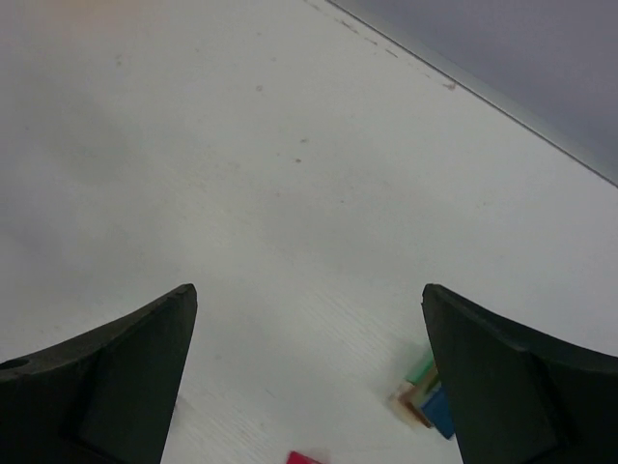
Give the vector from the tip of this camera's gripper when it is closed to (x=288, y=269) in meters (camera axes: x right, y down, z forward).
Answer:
(-0.029, 0.015, 0.259)

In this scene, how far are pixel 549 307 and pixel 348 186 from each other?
25.5cm

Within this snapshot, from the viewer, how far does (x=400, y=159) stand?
17.38 inches

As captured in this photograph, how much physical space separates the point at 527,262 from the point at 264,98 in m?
0.358

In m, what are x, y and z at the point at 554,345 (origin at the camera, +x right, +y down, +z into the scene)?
(0.053, 0.024, 0.084)

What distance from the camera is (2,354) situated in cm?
37.9

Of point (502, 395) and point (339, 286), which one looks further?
point (339, 286)

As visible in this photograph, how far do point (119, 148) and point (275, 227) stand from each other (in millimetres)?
208

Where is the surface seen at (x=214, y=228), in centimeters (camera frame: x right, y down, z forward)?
(-11.2, -1.0, 41.7)

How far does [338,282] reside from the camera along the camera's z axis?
0.406m

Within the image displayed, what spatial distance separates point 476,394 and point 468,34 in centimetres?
51.2

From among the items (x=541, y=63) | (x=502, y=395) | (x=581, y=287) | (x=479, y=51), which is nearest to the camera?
(x=502, y=395)

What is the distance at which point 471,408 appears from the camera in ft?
0.345

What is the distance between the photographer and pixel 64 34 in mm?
479

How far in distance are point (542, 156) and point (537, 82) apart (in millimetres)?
108

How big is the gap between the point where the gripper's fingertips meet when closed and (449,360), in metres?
0.056

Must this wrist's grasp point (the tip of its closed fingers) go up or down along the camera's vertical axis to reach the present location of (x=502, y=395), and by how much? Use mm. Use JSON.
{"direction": "down", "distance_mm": 19}

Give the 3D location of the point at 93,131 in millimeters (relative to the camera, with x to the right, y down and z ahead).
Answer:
(-264, -125, 444)

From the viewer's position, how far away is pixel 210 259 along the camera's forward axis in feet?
1.342

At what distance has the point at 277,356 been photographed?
15.21 inches

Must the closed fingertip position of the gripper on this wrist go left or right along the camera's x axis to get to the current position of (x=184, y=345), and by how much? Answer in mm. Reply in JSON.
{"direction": "left", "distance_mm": 45}

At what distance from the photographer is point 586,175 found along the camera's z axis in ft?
1.446

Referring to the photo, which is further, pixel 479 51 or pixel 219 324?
pixel 479 51

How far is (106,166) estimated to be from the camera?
1.419ft

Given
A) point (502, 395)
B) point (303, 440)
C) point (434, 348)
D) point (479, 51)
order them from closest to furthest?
point (502, 395)
point (434, 348)
point (303, 440)
point (479, 51)

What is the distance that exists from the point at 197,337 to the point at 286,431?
12.8cm
